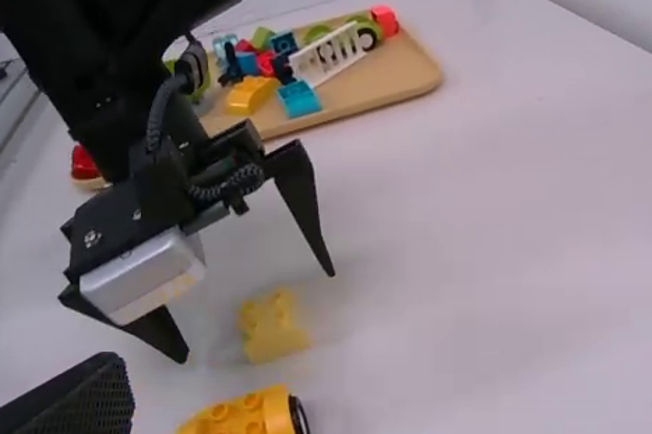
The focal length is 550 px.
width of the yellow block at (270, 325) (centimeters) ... 3.3
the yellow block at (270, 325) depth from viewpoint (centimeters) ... 31.3
